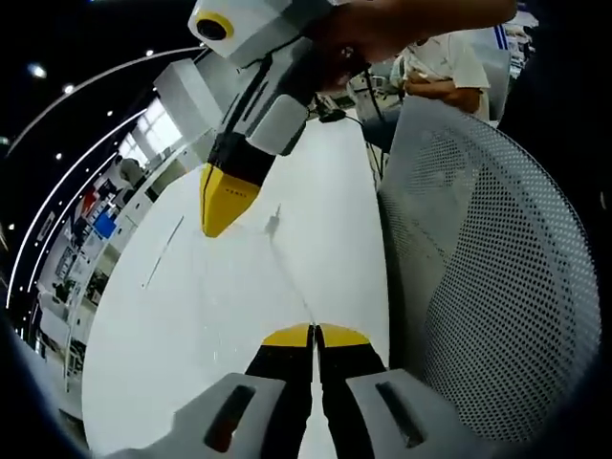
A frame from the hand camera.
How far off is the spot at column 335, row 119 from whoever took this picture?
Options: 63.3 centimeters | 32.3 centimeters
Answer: 63.3 centimeters
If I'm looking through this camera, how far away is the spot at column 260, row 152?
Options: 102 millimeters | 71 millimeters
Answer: 102 millimeters
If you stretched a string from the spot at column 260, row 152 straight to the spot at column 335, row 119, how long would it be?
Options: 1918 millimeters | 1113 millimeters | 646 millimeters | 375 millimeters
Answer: 646 millimeters
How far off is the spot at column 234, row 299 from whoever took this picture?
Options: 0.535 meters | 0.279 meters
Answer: 0.279 meters
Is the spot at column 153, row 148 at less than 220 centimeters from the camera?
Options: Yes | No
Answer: No
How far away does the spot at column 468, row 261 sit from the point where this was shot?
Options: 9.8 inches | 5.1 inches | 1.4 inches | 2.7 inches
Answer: 5.1 inches
